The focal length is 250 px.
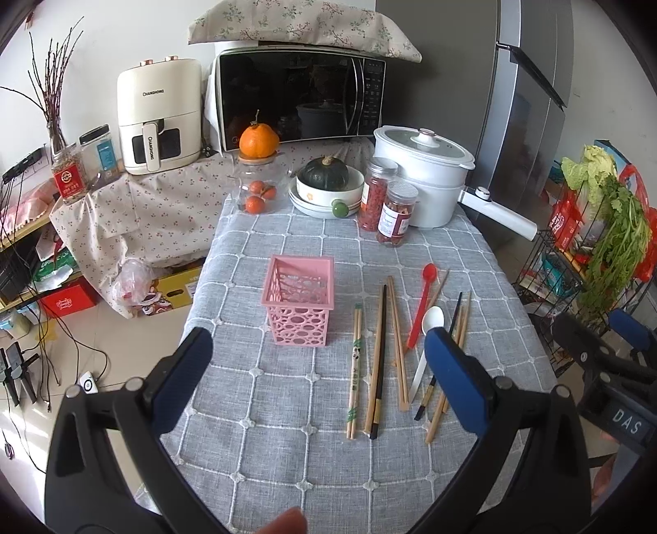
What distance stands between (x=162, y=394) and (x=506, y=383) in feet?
0.380

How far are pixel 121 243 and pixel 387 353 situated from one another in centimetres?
68.5

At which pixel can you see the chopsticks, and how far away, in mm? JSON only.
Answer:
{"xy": [356, 366], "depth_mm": 296}

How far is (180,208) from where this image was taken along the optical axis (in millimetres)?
593

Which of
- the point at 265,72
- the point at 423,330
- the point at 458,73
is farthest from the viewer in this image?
the point at 458,73

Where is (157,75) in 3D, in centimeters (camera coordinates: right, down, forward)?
(-36.0, -41.2, 36.8)

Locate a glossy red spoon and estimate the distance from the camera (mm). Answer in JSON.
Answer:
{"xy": [421, 304], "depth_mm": 367}

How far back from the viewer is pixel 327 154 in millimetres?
703

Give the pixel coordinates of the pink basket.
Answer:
[301, 302]

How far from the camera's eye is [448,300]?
15.22 inches

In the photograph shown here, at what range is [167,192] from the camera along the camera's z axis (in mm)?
549

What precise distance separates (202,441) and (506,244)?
138.9 centimetres

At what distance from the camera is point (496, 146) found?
49.7 cm

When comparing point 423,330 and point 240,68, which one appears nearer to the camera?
point 423,330

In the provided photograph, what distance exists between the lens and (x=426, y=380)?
282 mm

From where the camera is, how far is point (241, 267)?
419 mm

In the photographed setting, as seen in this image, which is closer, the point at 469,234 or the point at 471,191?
the point at 471,191

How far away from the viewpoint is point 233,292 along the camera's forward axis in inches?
14.93

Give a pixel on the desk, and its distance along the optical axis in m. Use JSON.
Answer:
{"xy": [263, 411], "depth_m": 0.251}

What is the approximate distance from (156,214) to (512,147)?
3.305 feet

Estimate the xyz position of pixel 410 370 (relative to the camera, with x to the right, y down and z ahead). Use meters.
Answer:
(0.124, 0.148, 0.295)
